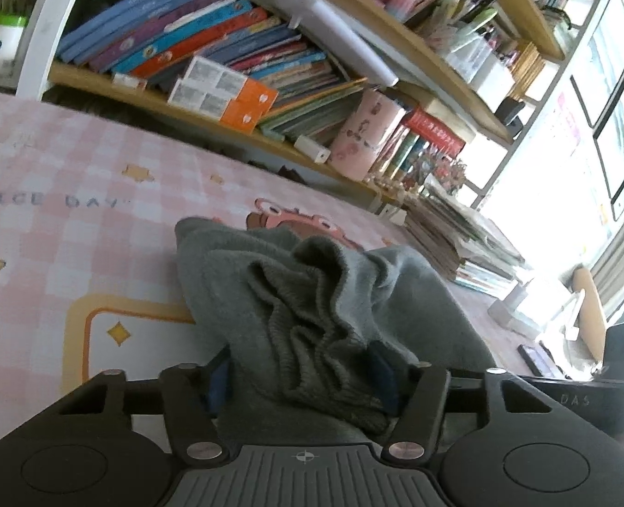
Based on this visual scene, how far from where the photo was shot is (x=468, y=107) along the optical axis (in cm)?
66.5

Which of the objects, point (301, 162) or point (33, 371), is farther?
point (301, 162)

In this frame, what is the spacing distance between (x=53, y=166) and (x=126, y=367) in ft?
0.705

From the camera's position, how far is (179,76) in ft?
1.400

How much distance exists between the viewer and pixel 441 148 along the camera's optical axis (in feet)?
2.457

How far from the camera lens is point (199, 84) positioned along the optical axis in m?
0.433

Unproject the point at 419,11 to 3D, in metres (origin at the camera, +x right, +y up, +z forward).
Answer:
(0.209, 0.471, 0.528)

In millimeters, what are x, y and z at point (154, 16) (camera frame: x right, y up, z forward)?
(-229, 354, 385)

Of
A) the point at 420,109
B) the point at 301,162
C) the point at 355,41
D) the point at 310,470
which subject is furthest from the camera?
the point at 420,109

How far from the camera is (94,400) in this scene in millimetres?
72

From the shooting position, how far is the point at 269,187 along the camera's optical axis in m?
0.476

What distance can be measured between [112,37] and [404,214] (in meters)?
0.637

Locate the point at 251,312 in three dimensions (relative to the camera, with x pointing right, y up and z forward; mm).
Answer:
(-25, -24, 140)

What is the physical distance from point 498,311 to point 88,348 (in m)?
0.627

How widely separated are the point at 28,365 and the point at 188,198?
238 millimetres

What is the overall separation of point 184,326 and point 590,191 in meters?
2.408

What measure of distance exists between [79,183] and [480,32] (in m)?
0.664

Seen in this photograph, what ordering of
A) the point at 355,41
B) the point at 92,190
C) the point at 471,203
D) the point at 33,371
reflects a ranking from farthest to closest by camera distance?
1. the point at 471,203
2. the point at 355,41
3. the point at 92,190
4. the point at 33,371

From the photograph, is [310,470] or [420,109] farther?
[420,109]

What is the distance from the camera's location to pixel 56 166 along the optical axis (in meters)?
0.243

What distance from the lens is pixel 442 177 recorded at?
29.07 inches

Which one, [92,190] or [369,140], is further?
[369,140]

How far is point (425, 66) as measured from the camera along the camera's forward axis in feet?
1.917
